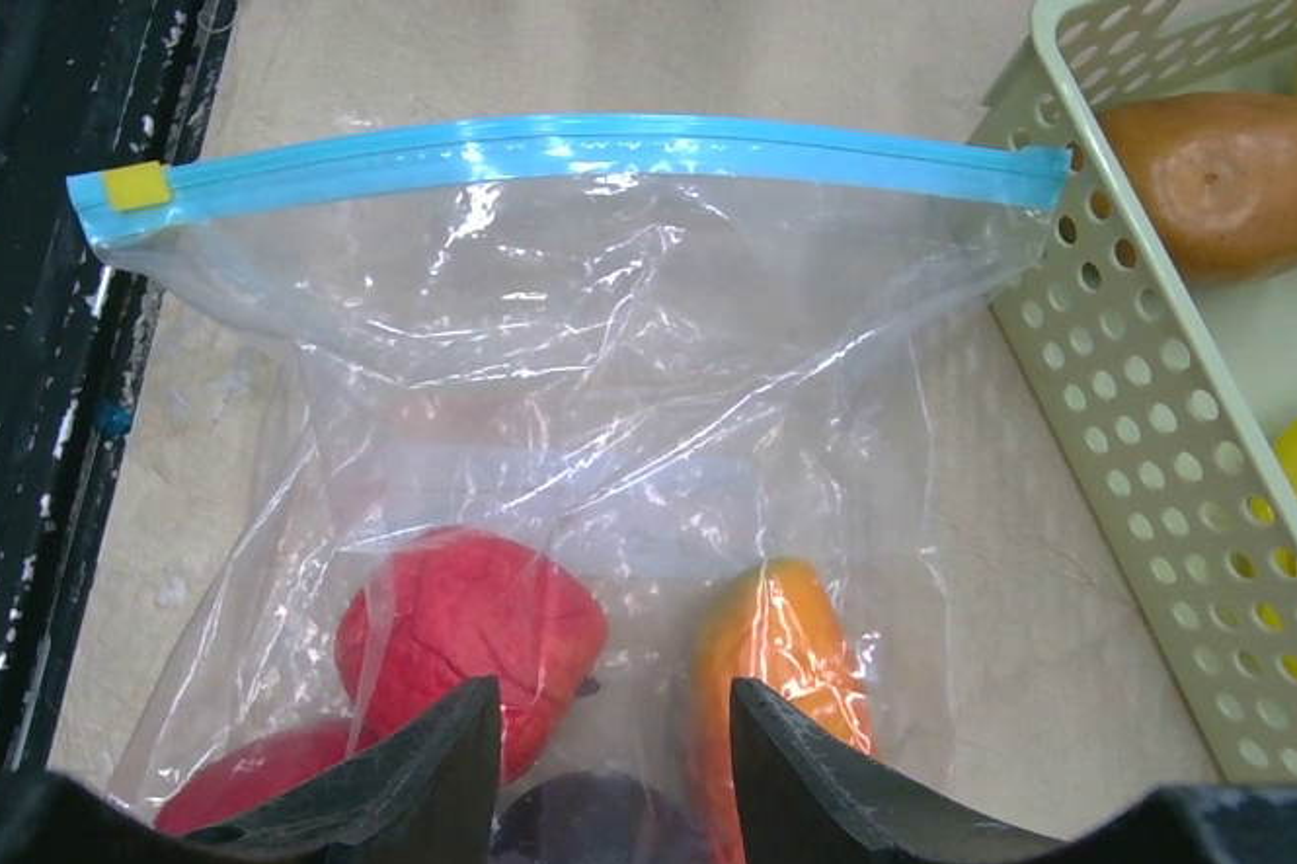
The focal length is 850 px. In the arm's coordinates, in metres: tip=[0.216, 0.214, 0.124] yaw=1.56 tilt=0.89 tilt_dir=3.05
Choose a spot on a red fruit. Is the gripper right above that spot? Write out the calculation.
Red fruit: at (488, 613)
Going straight down, the gripper lands at: (589, 662)
Offset right in the picture ≈ -0.025 m
Offset up in the picture ≈ 0.013 m
Picture right, in the arm's axes = (cos(yaw), sin(yaw)) = (cos(1.56), sin(1.56)) = (0.011, 1.000)
Picture up, in the arm's axes = (-sin(yaw), cos(yaw)) = (-1.000, 0.011)
Move = offset right × picture right + offset up × picture up = -0.025 × (0.011, 1.000) + 0.013 × (-1.000, 0.011) = (-0.013, -0.025) m
New position = tip + move = (0.216, 0.214) + (-0.013, -0.025) = (0.203, 0.189) m
Length of the move = √((-0.013)² + (-0.025)²) = 0.028 m
Lined up (within 0.02 m)? 0.028 ≥ 0.02, so no
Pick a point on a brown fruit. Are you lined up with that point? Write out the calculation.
Brown fruit: at (1247, 166)
Going straight down, the gripper lands at: (589, 662)
Offset right in the picture ≈ 0.193 m
Offset up in the picture ≈ 0.139 m
Picture right, in the arm's axes = (cos(yaw), sin(yaw)) = (cos(1.56), sin(1.56)) = (0.011, 1.000)
Picture up, in the arm's axes = (-sin(yaw), cos(yaw)) = (-1.000, 0.011)
Move = offset right × picture right + offset up × picture up = 0.193 × (0.011, 1.000) + 0.139 × (-1.000, 0.011) = (-0.137, 0.195) m
New position = tip + move = (0.216, 0.214) + (-0.137, 0.195) = (0.079, 0.409) m
Length of the move = √((-0.137)² + 0.195²) = 0.238 m
Lined up (within 0.02 m)? 0.238 ≥ 0.02, so no
